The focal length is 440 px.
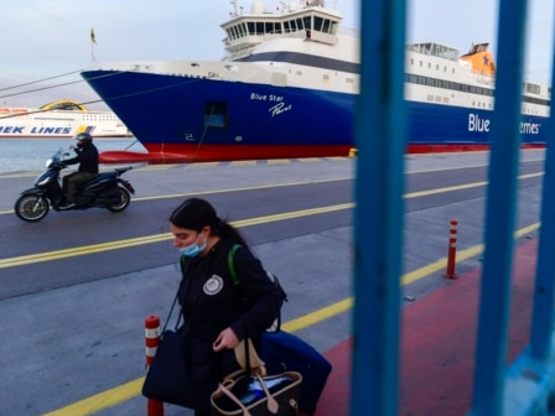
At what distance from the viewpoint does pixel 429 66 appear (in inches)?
1003

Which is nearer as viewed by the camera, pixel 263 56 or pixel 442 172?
pixel 442 172

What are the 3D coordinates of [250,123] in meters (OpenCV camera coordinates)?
(-1.07, -3.51, 18.25)

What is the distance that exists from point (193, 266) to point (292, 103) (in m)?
17.1

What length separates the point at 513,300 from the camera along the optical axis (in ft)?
14.4

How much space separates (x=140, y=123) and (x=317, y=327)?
15.1m

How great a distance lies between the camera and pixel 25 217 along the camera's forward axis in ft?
24.2

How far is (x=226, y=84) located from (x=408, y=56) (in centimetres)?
1734

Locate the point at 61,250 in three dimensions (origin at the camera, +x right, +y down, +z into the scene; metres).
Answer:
(-2.75, 0.53, 5.97)

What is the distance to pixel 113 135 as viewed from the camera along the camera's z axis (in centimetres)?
4983

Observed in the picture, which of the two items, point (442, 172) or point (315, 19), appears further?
point (315, 19)

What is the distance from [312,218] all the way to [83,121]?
146ft

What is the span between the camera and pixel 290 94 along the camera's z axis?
61.6ft

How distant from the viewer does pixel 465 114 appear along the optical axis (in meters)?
27.1

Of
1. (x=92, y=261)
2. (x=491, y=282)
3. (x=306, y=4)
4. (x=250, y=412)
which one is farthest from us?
(x=306, y=4)

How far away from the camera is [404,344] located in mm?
3590

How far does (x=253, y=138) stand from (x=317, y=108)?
10.9ft

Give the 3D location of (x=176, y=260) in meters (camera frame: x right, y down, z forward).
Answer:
(-1.23, 0.64, 5.62)

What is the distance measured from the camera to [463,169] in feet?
52.3

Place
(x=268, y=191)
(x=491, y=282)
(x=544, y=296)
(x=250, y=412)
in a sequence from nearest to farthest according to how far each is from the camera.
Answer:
(x=491, y=282) < (x=544, y=296) < (x=250, y=412) < (x=268, y=191)

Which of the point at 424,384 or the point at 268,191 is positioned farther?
the point at 268,191

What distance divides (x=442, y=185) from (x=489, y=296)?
11938mm

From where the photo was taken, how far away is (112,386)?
124 inches
